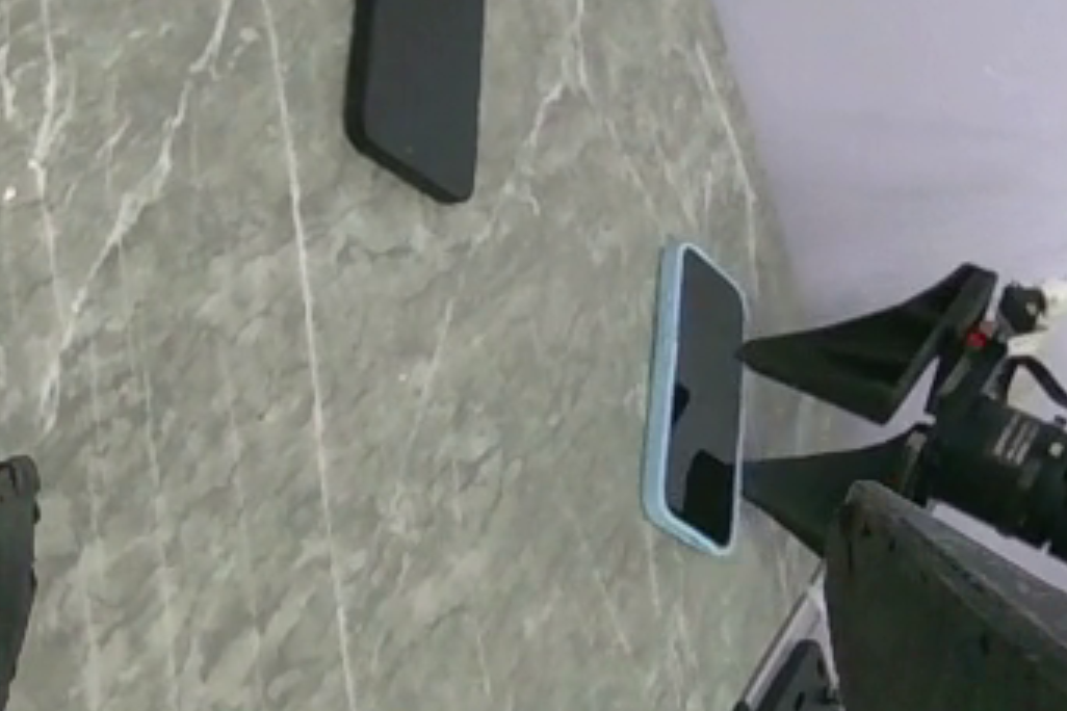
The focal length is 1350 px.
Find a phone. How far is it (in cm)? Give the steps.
Pixel: (694, 444)
Edge pixels: (688, 542), (702, 253)
Size in the image = √((702 - 688)² + (542 - 253)²) = 289 px
True size ≈ 15.2 cm
Distance from the camera = focal length · true size / size in the image = 1350 · 15.2 / 289 = 71.0 cm
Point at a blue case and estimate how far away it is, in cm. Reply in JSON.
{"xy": [675, 254], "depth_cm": 69.4}
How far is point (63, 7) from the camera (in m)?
0.41
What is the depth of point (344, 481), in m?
0.47
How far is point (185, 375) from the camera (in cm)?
42.1
